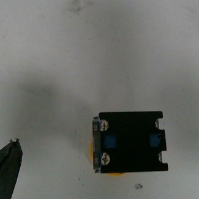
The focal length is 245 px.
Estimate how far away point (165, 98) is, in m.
0.204
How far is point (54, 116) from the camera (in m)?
0.196
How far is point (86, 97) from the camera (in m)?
0.201
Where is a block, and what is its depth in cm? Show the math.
Position in the image: (130, 142)
Edge pixels: (128, 111), (130, 172)
Size in pixels = √((130 − 128)² + (172 − 111)²) = 61 px
Actual size ≈ 2.9 cm
Distance from the camera = focal length × actual size / size in pixels = 245 × 2.9 / 61 = 11.6 cm
